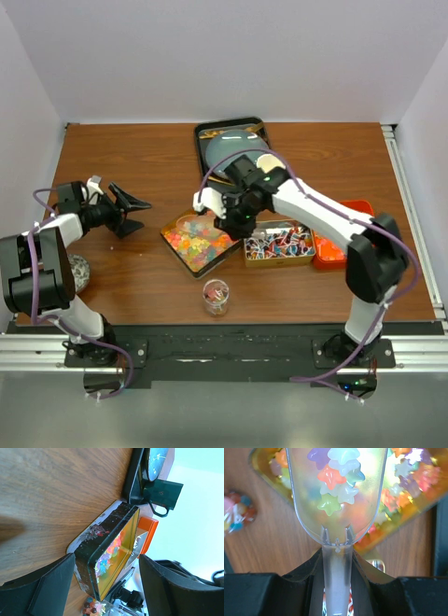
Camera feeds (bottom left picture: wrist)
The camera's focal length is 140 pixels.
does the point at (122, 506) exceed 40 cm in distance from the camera no
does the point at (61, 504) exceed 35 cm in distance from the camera no
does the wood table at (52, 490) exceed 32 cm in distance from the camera no
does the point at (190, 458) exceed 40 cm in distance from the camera yes
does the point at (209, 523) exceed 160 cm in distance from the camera no
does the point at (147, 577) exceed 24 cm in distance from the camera no
